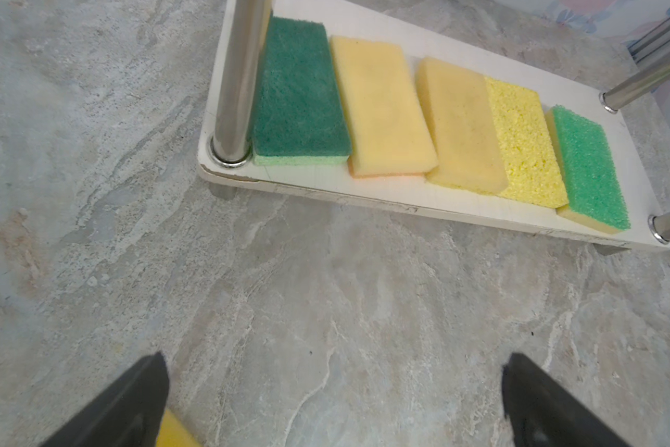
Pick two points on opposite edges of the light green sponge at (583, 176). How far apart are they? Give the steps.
Actual span ≈ 12.1 cm
Endpoints: (568, 110), (596, 229)
Apparent span = √((596 - 568)² + (229 - 110)²) = 122 px
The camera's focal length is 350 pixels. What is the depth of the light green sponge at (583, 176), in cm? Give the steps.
Distance from the camera = focal length × actual span / apparent span = 350 × 12.1 / 122 = 34.7 cm
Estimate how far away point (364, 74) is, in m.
0.29
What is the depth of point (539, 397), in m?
0.08
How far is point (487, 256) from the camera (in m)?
0.37
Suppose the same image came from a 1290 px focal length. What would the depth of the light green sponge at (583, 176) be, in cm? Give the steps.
Distance from the camera = focal length × actual span / apparent span = 1290 × 12.1 / 122 = 127.9 cm
